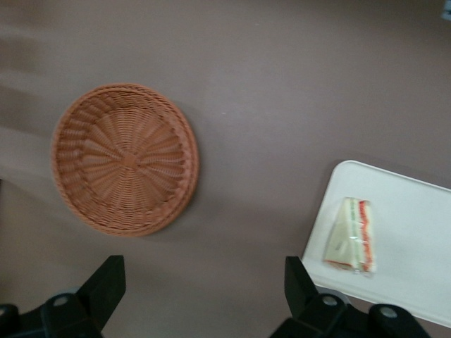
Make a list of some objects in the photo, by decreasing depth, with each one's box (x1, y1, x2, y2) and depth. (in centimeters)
round wicker basket: [51, 84, 199, 237]; 56.0 cm
white tray: [302, 161, 451, 327]; 54.0 cm
wrapped sandwich: [324, 198, 376, 274]; 48.3 cm

